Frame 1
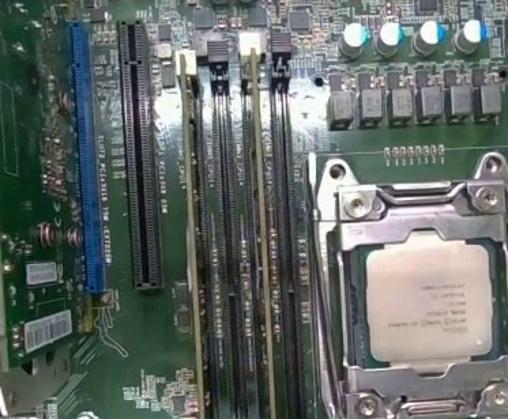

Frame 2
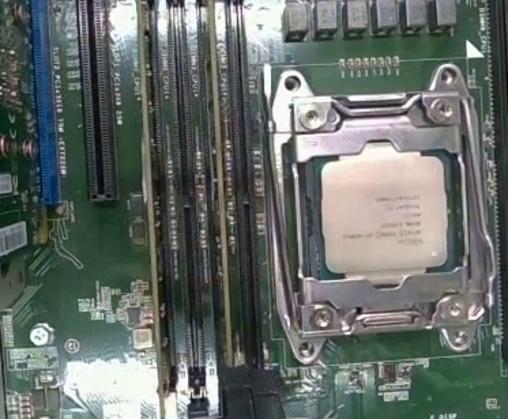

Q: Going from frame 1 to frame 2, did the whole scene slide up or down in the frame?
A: up
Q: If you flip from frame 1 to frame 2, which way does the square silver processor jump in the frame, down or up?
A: up
